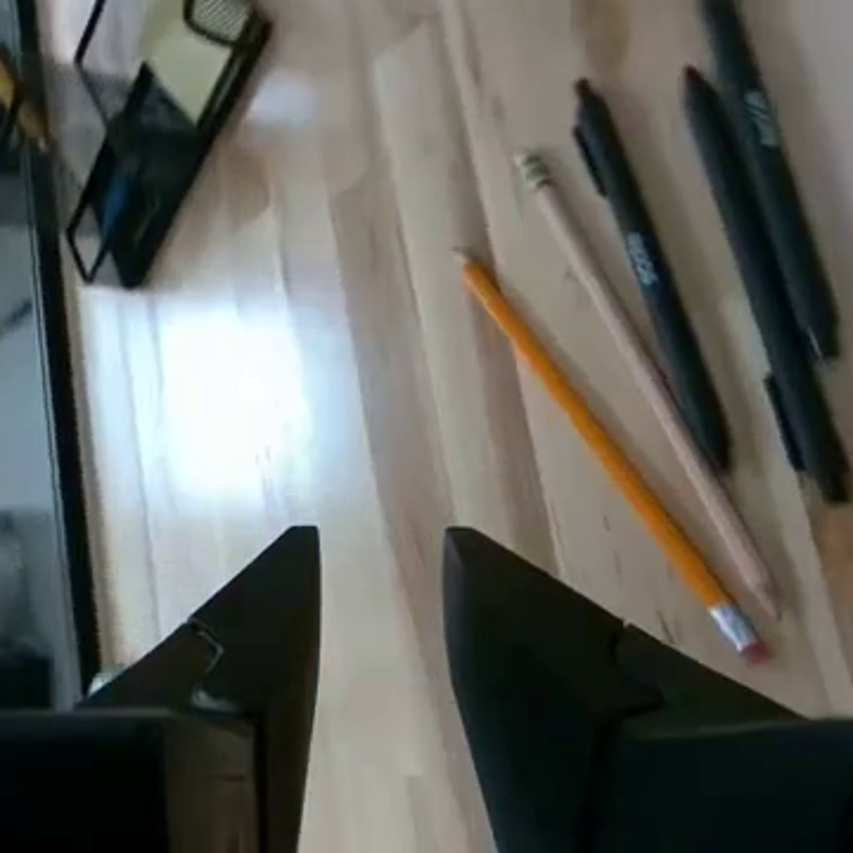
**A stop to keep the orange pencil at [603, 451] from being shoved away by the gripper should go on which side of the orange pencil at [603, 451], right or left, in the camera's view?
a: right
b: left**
a

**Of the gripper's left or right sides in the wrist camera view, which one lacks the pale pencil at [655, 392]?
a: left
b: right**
a

